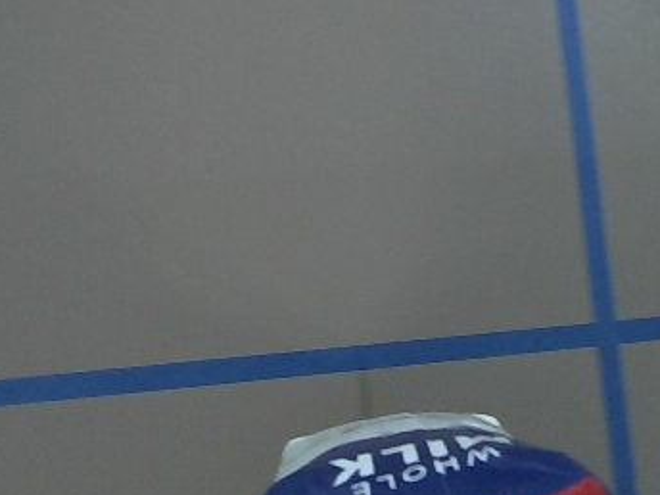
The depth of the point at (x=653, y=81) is 40.0 centimetres.
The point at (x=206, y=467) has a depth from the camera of 35.1 centimetres.
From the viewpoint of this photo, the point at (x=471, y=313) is 37.2 centimetres away.
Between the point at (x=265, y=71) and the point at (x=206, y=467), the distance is 16.4 centimetres.
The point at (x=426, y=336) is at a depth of 36.8 centimetres.
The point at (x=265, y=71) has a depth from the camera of 38.2 centimetres.
